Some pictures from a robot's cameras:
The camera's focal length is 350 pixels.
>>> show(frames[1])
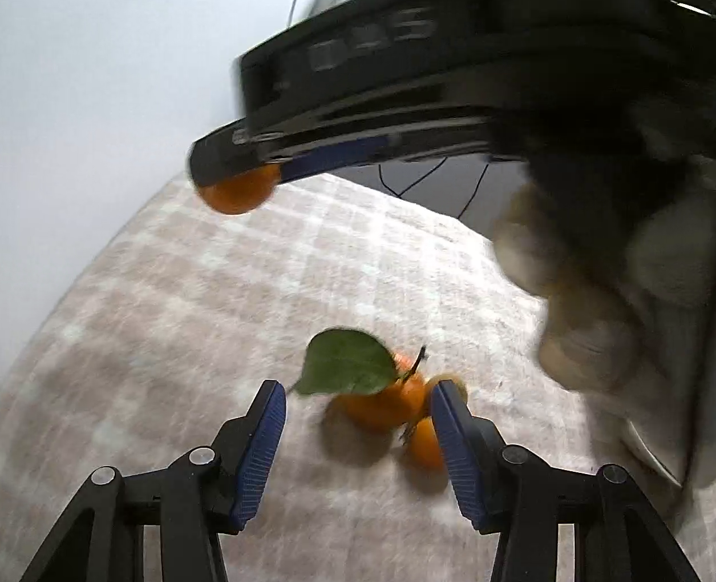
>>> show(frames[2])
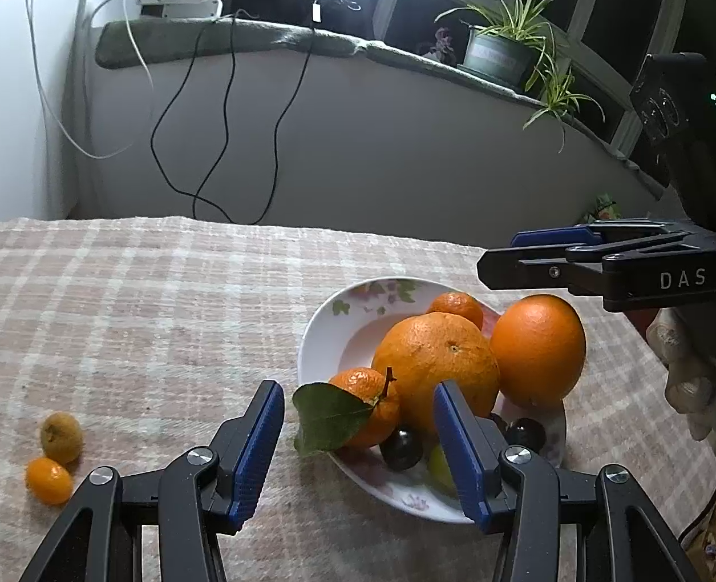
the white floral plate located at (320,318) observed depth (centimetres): 21
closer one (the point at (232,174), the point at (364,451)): point at (364,451)
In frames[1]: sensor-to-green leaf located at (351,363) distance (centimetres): 13
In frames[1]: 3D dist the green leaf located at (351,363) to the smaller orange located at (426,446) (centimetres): 6
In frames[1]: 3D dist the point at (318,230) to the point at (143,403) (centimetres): 17
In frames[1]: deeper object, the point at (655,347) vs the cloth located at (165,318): cloth located at (165,318)
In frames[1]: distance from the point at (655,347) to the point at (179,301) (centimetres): 20
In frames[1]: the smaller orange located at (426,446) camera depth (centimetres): 15
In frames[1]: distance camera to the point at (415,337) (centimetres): 21
